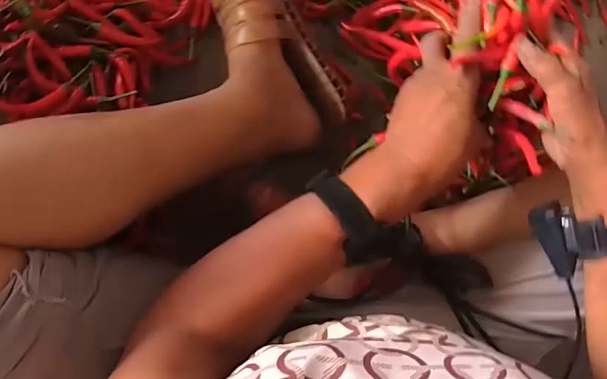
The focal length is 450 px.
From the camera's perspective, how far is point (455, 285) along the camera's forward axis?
42.1 cm

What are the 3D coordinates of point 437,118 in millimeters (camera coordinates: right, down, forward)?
(98, -54, 320)

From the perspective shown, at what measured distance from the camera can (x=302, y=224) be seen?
303 mm

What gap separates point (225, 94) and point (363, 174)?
0.150 meters

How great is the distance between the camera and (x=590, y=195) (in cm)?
30.4

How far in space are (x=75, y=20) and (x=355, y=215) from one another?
34.4cm

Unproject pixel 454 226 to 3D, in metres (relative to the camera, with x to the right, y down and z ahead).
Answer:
(0.163, 0.040, 0.467)

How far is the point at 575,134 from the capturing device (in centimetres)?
29.2

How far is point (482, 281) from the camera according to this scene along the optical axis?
41.8 cm

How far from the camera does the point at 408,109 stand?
345 millimetres

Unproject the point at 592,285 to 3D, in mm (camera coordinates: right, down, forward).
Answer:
(242, 79, 314)

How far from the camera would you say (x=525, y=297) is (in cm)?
41.6

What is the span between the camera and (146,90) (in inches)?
17.86

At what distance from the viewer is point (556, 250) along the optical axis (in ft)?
1.174
